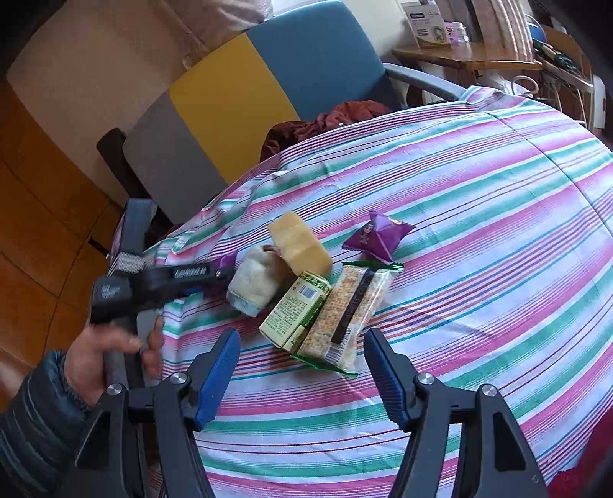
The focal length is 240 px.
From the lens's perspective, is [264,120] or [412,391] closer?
[412,391]

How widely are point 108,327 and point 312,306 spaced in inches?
7.12

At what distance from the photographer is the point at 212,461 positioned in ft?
0.560

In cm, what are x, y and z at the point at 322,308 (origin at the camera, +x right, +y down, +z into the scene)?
(1.9, 3.5, 20.2)

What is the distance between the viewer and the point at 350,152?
0.330 metres

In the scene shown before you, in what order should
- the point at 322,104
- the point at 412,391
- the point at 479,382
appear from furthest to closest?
the point at 322,104 > the point at 479,382 > the point at 412,391

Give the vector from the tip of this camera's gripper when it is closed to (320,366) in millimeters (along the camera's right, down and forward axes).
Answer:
(14, 41, 44)

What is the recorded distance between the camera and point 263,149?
564 mm

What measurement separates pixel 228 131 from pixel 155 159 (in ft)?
1.204

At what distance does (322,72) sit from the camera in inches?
23.42

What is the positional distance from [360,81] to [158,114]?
2.597 feet

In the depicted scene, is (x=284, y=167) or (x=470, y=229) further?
(x=284, y=167)

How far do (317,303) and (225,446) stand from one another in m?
0.176

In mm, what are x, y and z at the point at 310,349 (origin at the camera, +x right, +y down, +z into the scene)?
(7, 66, 182)

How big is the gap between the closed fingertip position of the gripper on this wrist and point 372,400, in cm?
9.2

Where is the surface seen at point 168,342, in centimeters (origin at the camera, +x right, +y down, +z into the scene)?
(-19.4, 10.9, 29.3)

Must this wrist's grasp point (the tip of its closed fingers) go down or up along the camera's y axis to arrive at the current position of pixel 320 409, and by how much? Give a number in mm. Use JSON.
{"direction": "down", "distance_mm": 82}

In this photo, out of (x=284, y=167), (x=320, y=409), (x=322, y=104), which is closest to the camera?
(x=320, y=409)

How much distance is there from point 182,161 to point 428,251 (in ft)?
3.149

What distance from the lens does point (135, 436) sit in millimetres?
53

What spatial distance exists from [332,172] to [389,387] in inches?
12.38

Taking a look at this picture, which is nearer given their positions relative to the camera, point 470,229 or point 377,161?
point 470,229

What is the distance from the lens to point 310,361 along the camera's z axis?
0.180 m

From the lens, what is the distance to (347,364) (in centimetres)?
16.1

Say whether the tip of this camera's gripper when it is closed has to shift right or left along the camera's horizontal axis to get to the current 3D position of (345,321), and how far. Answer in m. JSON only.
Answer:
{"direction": "right", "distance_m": 0.033}

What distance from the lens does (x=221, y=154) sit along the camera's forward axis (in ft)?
2.625

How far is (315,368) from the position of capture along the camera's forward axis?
0.195m
